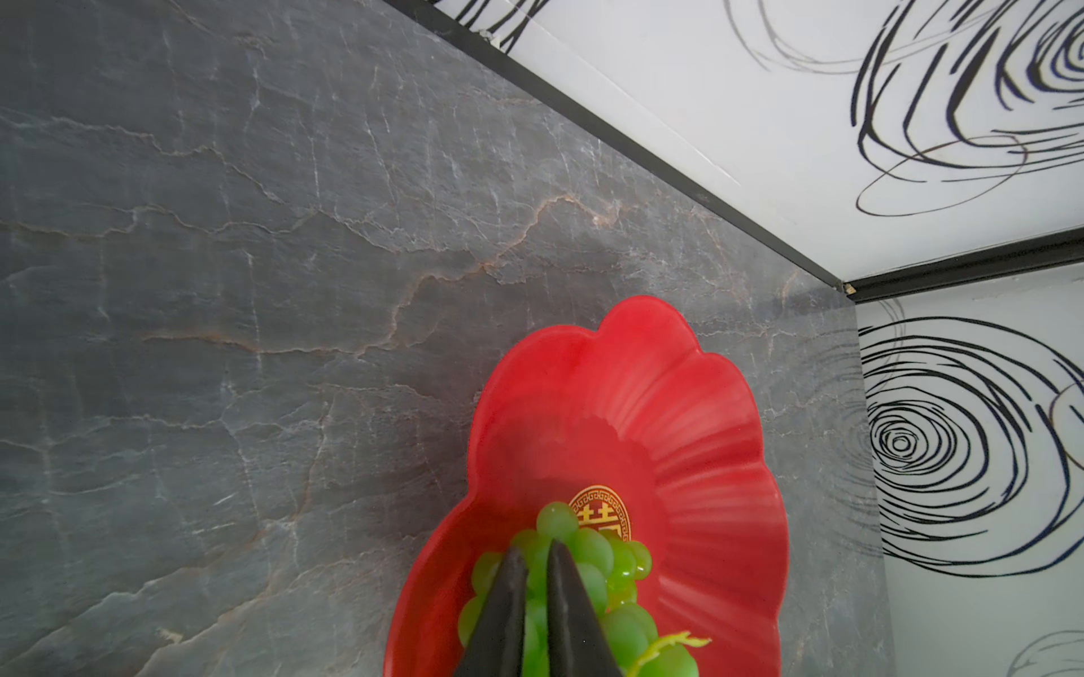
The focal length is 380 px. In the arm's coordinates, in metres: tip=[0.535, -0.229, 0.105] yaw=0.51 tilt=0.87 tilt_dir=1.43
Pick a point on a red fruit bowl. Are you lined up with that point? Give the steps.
Red fruit bowl: pixel (615, 407)
Spot straight below the gripper: (457, 523)
Gap right in the image ≈ 0.121 m
Gap up in the image ≈ 0.040 m
Image right, in the arm's axes = (cos(yaw), sin(yaw)) = (cos(0.51), sin(0.51)) = (0.873, 0.488)
Image up, in the arm's axes = (-sin(yaw), cos(yaw)) = (-0.488, 0.873)
Move = gap right · image right + gap up · image up = 0.121 · (0.873, 0.488) + 0.040 · (-0.488, 0.873) = (0.086, 0.094) m
Goal = tip + move = (0.535, -0.229) + (0.086, 0.094) = (0.621, -0.135) m
Distance to move = √(0.086² + 0.094²) = 0.127 m
Lined up (within 0.02 m)? 0.127 ≥ 0.02, so no
